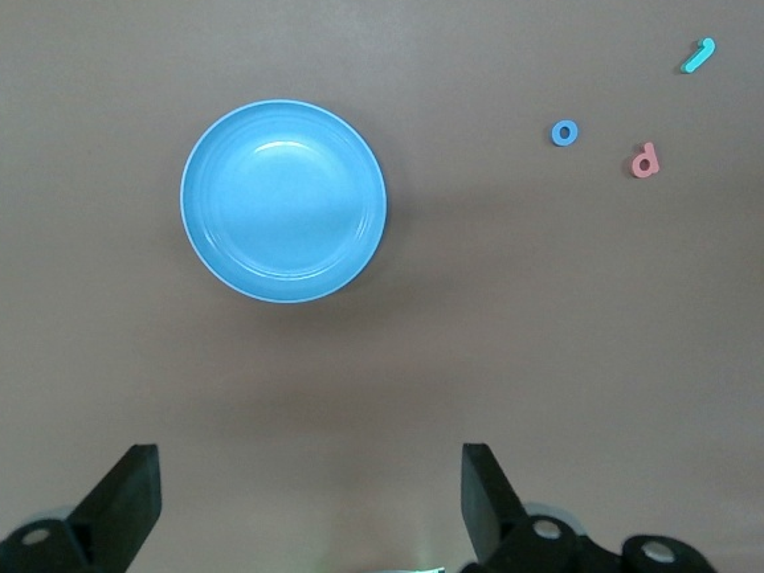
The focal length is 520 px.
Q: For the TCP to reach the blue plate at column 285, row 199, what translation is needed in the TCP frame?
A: 4.9 centimeters left, 9.3 centimeters up and 35.6 centimeters forward.
